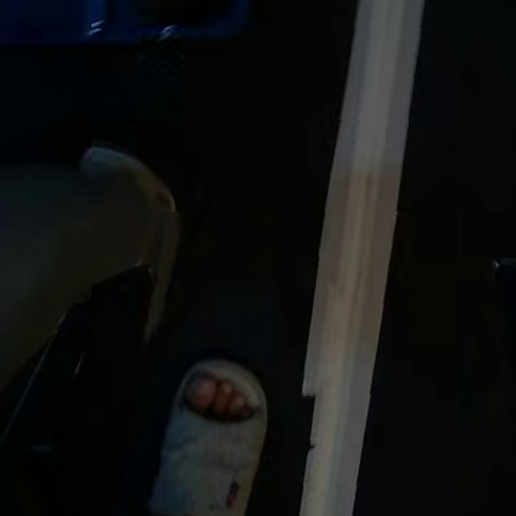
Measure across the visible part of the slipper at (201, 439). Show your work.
Physical span ~ 9.8 cm
Edges: (165, 431), (259, 453)
Span in the image = sqrt((259 - 165)**2 + (453 - 431)**2) = 97 px
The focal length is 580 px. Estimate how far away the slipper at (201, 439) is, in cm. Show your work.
Distance = focal length * physical span / span in the image = 580 * 9.8 / 97 = 58.6 cm
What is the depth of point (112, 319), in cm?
8.8
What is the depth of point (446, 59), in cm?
58.3
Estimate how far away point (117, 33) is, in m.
0.53
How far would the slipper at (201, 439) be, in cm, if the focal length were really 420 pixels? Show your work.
Distance = focal length * physical span / span in the image = 420 * 9.8 / 97 = 42.4 cm
